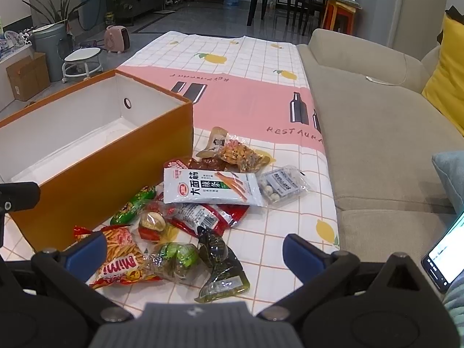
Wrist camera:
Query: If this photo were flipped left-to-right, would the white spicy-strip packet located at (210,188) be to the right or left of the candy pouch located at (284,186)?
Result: right
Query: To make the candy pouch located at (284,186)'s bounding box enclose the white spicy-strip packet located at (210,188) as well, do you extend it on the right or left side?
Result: left
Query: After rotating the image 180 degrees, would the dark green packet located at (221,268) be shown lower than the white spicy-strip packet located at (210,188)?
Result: no
